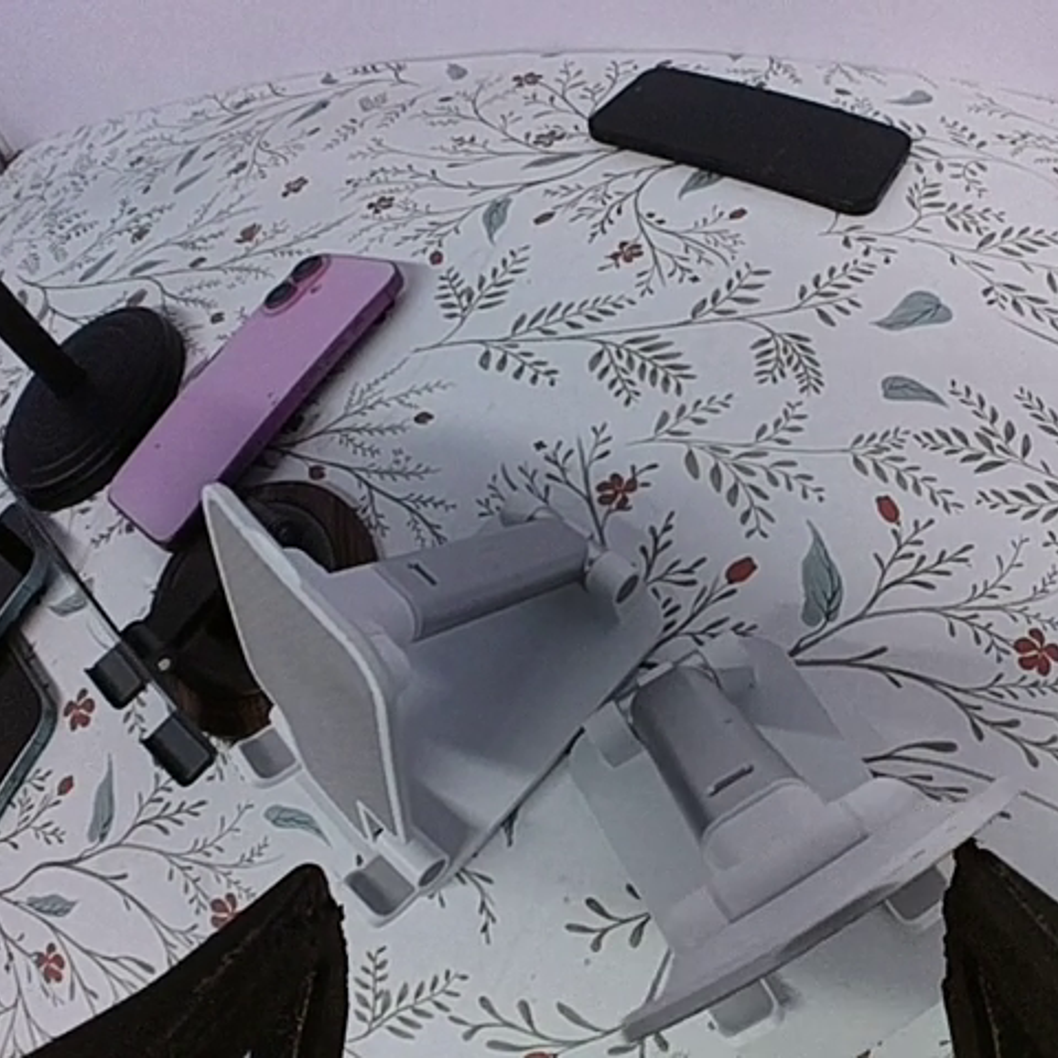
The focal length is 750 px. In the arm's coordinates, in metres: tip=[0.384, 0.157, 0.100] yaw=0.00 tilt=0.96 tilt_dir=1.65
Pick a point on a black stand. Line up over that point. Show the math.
Black stand: at (98, 391)
Where the gripper would land: (685, 910)
Offset right in the image ≈ -0.252 m
Offset up in the image ≈ 0.193 m
Image right, in the arm's axes = (cos(yaw), sin(yaw)) = (cos(0.00), sin(0.00)) = (1.000, 0.000)
Image up, in the arm's axes = (-sin(yaw), cos(yaw)) = (0.000, 1.000)
Move = offset right × image right + offset up × image up = -0.252 × (1.000, 0.000) + 0.193 × (0.000, 1.000) = (-0.252, 0.193) m
Target = tip + move = (0.384, 0.157) + (-0.252, 0.193) = (0.132, 0.350) m
Length of the move = √((-0.252)² + 0.193²) = 0.317 m
Lined up to begin with (within 0.02 m)? 0.317 ≥ 0.02, so no
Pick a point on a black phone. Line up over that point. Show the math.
Black phone: at (790, 144)
Where the gripper would land: (685, 910)
Offset right in the image ≈ 0.064 m
Offset up in the image ≈ 0.300 m
Image right, in the arm's axes = (cos(yaw), sin(yaw)) = (cos(0.00), sin(0.00)) = (1.000, 0.000)
Image up, in the arm's axes = (-sin(yaw), cos(yaw)) = (0.000, 1.000)
Move = offset right × image right + offset up × image up = 0.064 × (1.000, 0.000) + 0.300 × (0.000, 1.000) = (0.064, 0.300) m
Target = tip + move = (0.384, 0.157) + (0.064, 0.300) = (0.448, 0.457) m
Length of the move = √(0.064² + 0.300²) = 0.307 m
Lined up to begin with (within 0.02 m)? 0.307 ≥ 0.02, so no
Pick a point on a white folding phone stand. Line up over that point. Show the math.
White folding phone stand: at (433, 677)
Where the gripper would land: (685, 910)
Offset right in the image ≈ -0.069 m
Offset up in the image ≈ 0.065 m
Image right, in the arm's axes = (cos(yaw), sin(yaw)) = (cos(0.00), sin(0.00)) = (1.000, 0.000)
Image up, in the arm's axes = (-sin(yaw), cos(yaw)) = (0.000, 1.000)
Move = offset right × image right + offset up × image up = -0.069 × (1.000, 0.000) + 0.065 × (0.000, 1.000) = (-0.069, 0.065) m
Target = tip + move = (0.384, 0.157) + (-0.069, 0.065) = (0.315, 0.222) m
Length of the move = √((-0.069)² + 0.065²) = 0.095 m
Lined up to begin with (within 0.02 m)? 0.095 ≥ 0.02, so no
